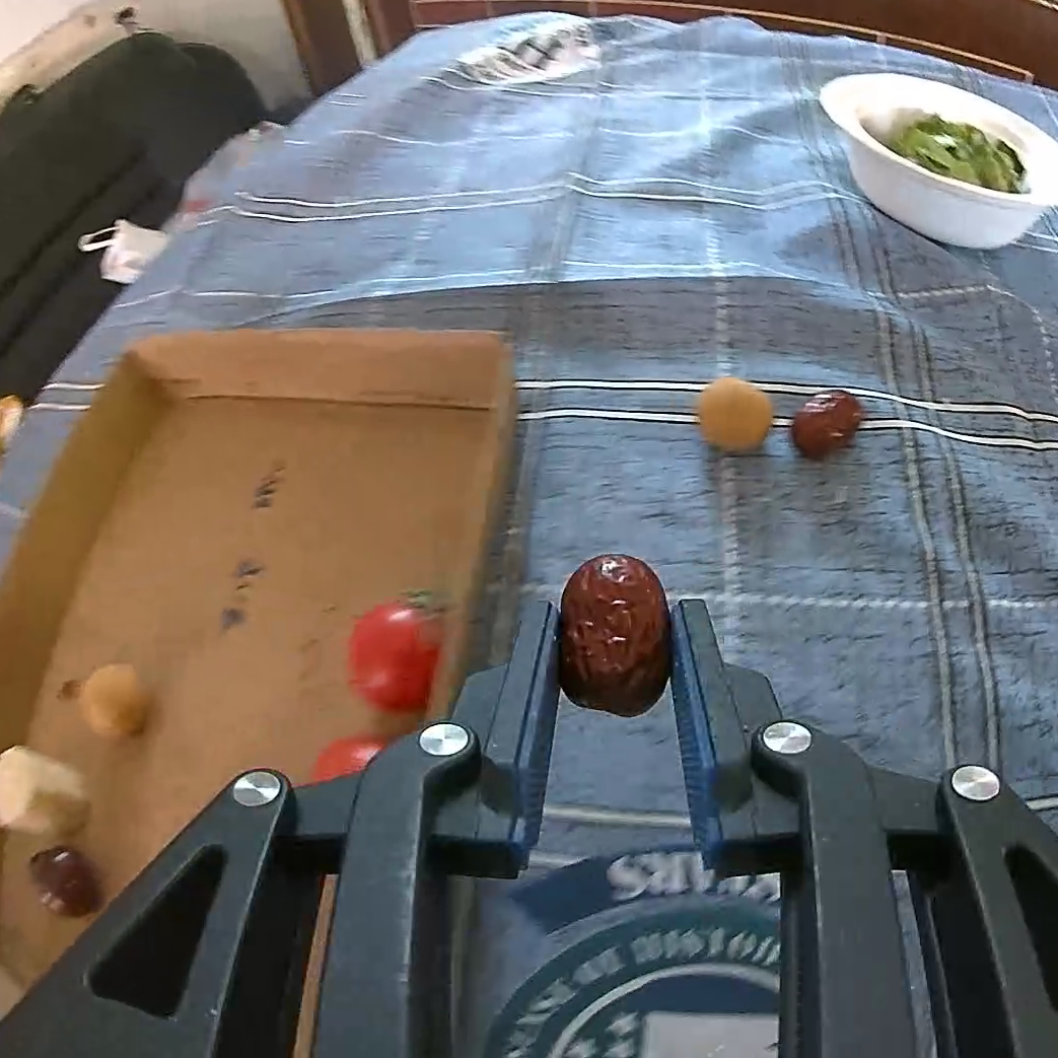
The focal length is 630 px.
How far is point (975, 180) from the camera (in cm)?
26.1
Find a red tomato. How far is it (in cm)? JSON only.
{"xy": [393, 654], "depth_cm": 15.8}
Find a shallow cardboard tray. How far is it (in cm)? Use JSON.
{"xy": [258, 401], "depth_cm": 25.0}
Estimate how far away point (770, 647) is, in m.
0.181
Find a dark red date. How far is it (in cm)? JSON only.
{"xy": [615, 651], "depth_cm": 11.0}
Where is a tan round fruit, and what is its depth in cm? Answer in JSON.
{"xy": [116, 698], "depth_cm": 15.2}
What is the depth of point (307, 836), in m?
0.063
